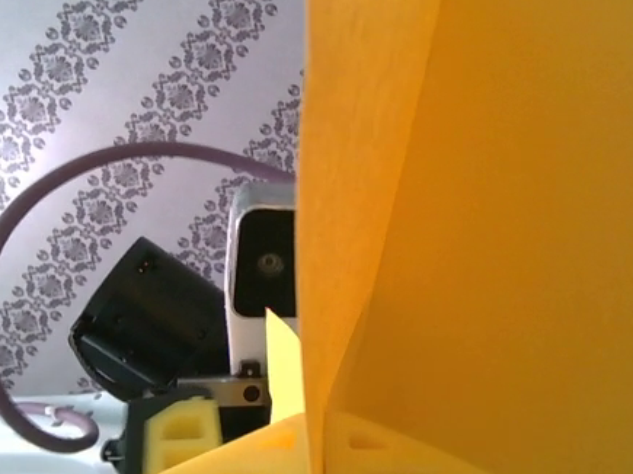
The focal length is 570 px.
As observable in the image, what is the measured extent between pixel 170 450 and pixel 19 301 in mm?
632

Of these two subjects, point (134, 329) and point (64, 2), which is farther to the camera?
point (64, 2)

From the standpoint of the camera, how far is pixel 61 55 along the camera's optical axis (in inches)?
25.32

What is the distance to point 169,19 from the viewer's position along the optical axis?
0.62 m

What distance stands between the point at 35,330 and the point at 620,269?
71.0 cm

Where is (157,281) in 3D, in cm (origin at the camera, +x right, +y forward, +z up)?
(-7.3, 26.4, -2.0)

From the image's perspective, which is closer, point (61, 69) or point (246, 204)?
point (246, 204)

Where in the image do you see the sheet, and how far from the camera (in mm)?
(556, 162), 173 mm

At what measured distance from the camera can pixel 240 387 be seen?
0.673ft

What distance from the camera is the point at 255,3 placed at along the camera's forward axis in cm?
61.1

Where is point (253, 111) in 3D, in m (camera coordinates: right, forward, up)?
(-0.069, 0.633, 0.140)

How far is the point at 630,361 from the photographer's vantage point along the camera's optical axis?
16.3 cm

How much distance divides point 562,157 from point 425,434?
92 millimetres

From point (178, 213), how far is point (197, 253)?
5.2 centimetres

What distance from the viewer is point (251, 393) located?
20.5 centimetres

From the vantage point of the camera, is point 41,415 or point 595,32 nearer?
point 595,32

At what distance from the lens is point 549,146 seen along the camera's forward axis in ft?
0.57

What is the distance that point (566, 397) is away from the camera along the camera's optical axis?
6.38 inches
